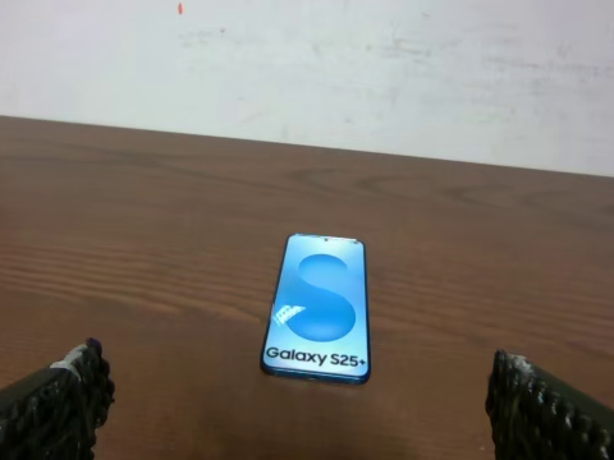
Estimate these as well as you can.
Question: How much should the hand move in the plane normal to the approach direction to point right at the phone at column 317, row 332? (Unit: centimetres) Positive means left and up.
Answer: [-1.1, -12.9]

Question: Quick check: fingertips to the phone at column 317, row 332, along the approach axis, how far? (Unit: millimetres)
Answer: 170

